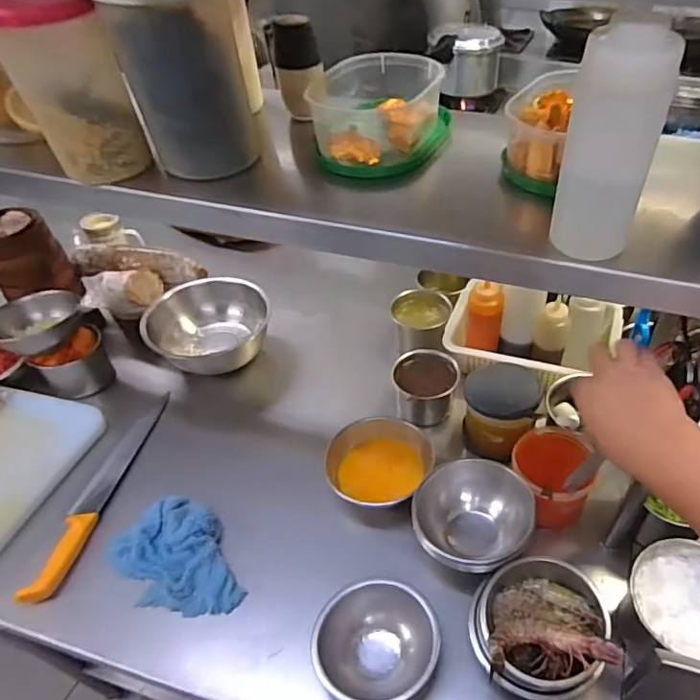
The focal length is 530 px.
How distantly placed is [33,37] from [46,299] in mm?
593

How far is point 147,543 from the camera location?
796mm

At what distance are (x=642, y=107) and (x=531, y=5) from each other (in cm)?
233.6

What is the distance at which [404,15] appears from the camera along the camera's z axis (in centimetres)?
229.6

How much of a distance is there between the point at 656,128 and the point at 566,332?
535 millimetres

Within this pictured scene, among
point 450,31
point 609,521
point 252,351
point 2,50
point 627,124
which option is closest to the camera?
point 627,124

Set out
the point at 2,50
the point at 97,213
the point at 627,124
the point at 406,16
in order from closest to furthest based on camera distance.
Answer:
the point at 627,124
the point at 2,50
the point at 97,213
the point at 406,16

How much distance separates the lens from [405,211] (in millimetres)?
658

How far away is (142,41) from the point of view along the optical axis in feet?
1.842

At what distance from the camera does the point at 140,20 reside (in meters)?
0.550

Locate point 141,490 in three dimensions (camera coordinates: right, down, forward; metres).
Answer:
(-0.327, 0.233, 0.901)

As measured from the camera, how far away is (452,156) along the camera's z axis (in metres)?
0.665

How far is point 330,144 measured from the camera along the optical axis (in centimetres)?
62.0

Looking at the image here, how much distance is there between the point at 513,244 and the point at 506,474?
1.027 ft

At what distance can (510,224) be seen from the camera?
0.597 m

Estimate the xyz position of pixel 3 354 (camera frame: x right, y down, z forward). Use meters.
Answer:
(-0.637, 0.020, 1.129)

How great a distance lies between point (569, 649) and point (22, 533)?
2.632 feet

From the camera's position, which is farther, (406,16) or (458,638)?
(406,16)

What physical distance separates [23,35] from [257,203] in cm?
23.9

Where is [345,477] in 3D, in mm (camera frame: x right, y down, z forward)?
(-2, 204, 835)

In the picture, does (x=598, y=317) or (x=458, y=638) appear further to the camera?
(x=598, y=317)

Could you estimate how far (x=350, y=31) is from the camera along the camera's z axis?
2173 mm
